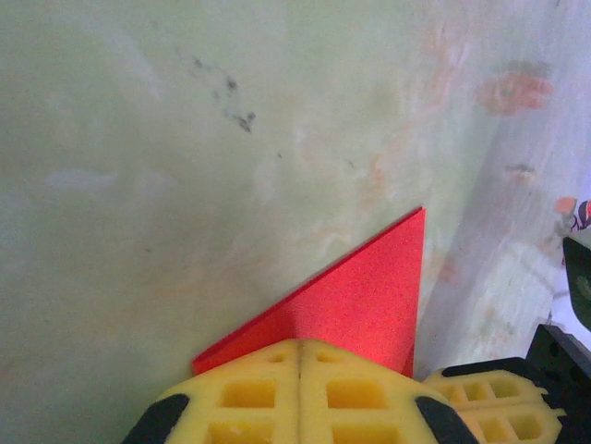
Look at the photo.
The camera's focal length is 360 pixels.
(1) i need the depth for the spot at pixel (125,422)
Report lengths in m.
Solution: 0.064
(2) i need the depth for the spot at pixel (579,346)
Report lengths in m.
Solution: 0.166
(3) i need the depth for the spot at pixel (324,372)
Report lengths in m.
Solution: 0.072
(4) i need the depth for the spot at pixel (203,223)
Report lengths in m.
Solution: 0.067
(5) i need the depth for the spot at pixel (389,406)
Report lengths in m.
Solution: 0.062
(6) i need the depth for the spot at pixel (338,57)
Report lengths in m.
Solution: 0.084
